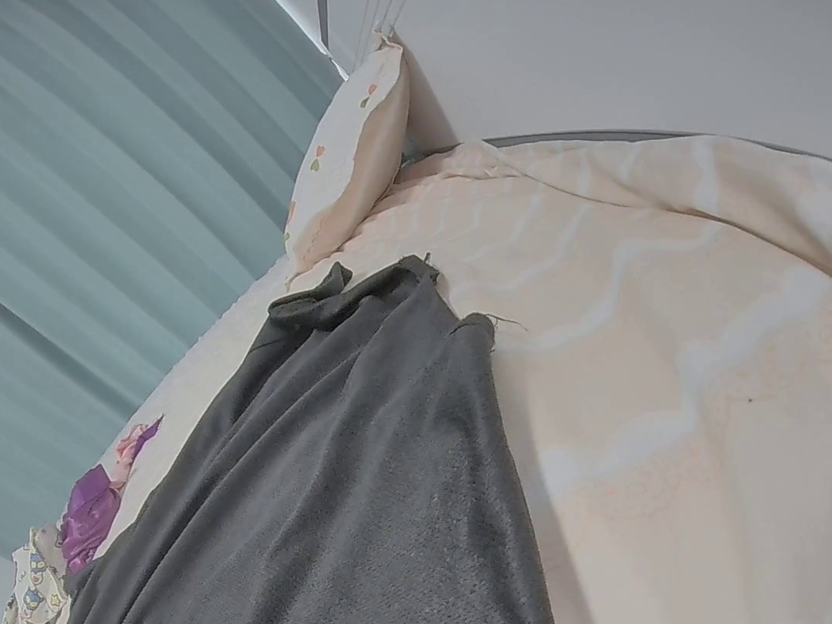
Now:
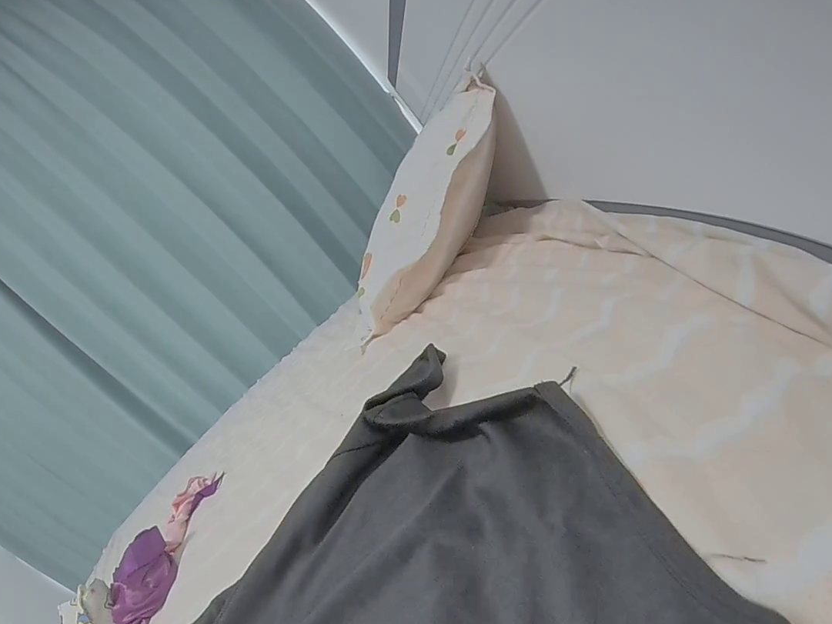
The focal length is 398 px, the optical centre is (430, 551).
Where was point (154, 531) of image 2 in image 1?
[99, 469]
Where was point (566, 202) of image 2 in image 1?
[470, 144]
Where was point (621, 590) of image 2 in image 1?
[427, 368]
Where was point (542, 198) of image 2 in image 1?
[453, 144]
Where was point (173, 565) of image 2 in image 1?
[117, 498]
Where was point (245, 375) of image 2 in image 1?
[187, 335]
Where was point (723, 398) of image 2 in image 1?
[541, 249]
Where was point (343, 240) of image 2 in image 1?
[282, 199]
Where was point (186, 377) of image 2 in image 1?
[130, 343]
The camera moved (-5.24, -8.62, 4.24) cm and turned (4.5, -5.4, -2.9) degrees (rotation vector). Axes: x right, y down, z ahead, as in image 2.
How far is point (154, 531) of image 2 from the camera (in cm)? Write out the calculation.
In image 1: (99, 469)
Lens distortion: too large to triangulate
Depth by eye ≈ 54.0 cm
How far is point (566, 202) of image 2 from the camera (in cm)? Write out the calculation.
In image 1: (470, 144)
Lens distortion: too large to triangulate
Depth by eye ≈ 40.8 cm
